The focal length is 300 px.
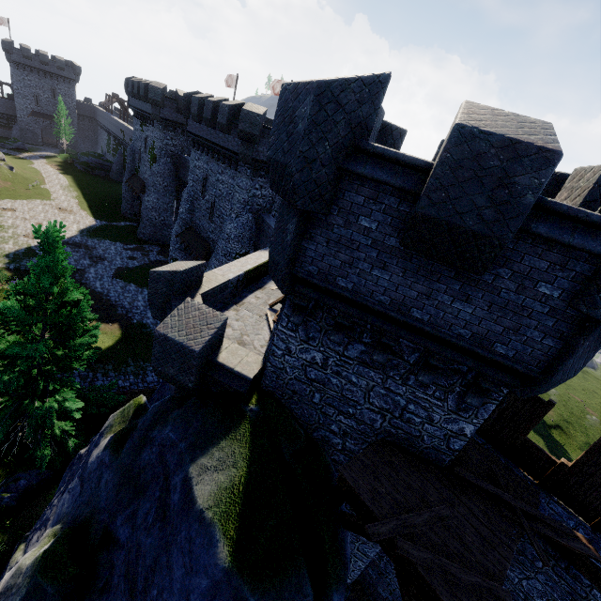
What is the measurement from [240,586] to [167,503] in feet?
8.98

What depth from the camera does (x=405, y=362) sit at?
6441 mm

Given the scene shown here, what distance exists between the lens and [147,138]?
3619cm

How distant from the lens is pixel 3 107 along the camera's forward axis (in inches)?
2420

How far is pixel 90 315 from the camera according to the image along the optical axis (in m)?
11.5

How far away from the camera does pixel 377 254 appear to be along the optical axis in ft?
17.7

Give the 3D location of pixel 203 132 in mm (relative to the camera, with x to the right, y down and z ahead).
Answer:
(-7949, -13710, 24578)

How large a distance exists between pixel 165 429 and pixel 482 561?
749cm

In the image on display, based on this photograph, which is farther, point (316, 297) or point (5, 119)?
point (5, 119)

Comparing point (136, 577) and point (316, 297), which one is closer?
point (316, 297)

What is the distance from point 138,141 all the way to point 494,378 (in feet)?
154

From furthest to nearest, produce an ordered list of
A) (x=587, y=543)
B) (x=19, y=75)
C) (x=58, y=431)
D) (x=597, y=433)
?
(x=19, y=75)
(x=597, y=433)
(x=58, y=431)
(x=587, y=543)

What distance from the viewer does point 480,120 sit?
412 cm

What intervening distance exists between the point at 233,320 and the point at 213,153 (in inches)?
730

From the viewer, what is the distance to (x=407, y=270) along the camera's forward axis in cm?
531

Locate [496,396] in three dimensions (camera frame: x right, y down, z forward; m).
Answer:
(3.92, 1.93, 6.02)

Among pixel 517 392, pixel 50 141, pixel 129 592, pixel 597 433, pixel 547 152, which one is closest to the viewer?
pixel 547 152

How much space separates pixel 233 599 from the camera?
545 centimetres

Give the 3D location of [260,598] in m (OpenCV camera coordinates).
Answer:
(-0.72, 5.34, 5.39)

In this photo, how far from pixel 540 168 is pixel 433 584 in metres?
6.44

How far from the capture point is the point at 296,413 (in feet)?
26.2

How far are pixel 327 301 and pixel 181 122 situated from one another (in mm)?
37789

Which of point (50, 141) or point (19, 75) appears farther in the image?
point (50, 141)
